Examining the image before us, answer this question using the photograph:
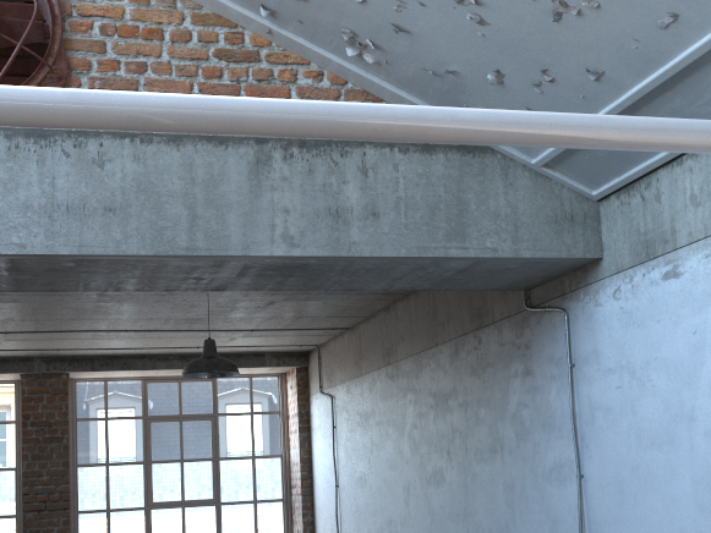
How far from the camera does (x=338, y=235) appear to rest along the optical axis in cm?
605

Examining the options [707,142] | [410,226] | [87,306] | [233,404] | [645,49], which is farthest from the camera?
[233,404]

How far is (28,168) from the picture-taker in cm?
570

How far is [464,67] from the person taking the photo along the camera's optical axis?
5738mm

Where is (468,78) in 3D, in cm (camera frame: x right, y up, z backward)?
(60, 100, -583)

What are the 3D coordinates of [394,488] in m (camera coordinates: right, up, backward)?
(0.38, -2.18, -10.55)

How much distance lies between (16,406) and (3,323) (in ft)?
12.0

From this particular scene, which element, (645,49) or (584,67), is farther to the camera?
(584,67)

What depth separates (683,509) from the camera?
5.55 metres

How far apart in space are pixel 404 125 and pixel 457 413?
632 centimetres

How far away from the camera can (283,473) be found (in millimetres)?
14782

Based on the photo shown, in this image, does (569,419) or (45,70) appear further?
(569,419)

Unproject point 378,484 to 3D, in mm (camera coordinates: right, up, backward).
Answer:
(239, -2255, -11091)

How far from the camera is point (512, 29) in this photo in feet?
17.2

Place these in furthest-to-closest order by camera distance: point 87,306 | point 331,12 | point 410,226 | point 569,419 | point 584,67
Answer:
point 87,306, point 569,419, point 410,226, point 331,12, point 584,67

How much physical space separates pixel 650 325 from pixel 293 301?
16.2 ft

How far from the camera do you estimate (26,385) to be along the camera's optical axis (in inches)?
530

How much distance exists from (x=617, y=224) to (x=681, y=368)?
1.05 m

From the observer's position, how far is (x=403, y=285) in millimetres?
7039

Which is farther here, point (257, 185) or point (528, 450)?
point (528, 450)

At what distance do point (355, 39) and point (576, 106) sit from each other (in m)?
1.24

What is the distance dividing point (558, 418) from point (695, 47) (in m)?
3.00

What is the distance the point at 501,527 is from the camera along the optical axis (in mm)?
7929
